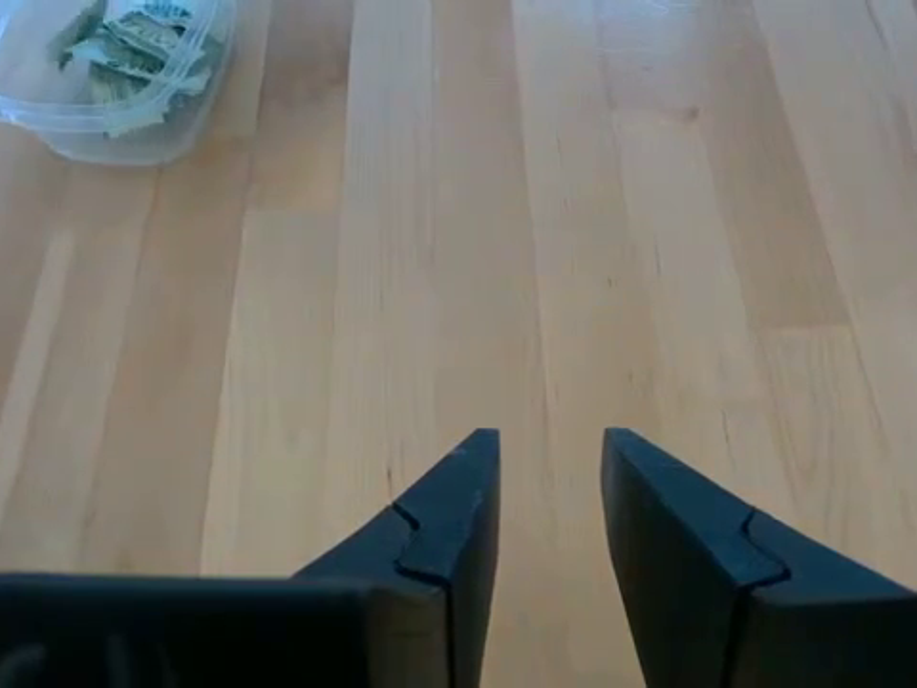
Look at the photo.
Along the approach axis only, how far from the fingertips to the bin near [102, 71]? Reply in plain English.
23.4 cm from the fingertips.

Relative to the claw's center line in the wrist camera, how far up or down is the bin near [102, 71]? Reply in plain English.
Approximately 8.2 cm up.

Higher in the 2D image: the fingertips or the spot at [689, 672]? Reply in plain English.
In the 2D image, the fingertips appear higher than the spot at [689, 672].

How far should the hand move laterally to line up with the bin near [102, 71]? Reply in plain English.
Around 19.6 cm left.

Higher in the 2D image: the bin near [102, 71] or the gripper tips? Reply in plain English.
In the 2D image, the bin near [102, 71] appears higher than the gripper tips.

